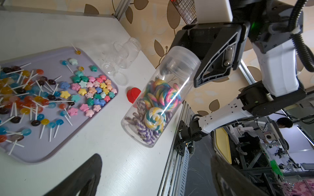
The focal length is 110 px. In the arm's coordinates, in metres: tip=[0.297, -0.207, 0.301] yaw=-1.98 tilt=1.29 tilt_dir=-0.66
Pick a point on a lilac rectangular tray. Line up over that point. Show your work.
Lilac rectangular tray: at (34, 149)
Spot straight below the gripper: (77, 185)
Offset right in the image ≈ -0.108 m
Offset up in the image ≈ 0.052 m
Image right, in the arm's axes = (cos(yaw), sin(yaw)) = (cos(-1.98), sin(-1.98)) = (-0.398, -0.917)
Image up, in the arm's axes = (-sin(yaw), cos(yaw)) = (0.917, -0.398)
Move = offset right × image right + offset up × image up = -0.108 × (-0.398, -0.917) + 0.052 × (0.917, -0.398) = (0.091, 0.078) m
New position = tip + move = (0.297, -0.207) + (0.091, 0.078) = (0.388, -0.129) m
Distance to move = √(0.091² + 0.078²) = 0.120 m
Lined up before the move (within 0.02 m)? 0.120 ≥ 0.02, so no
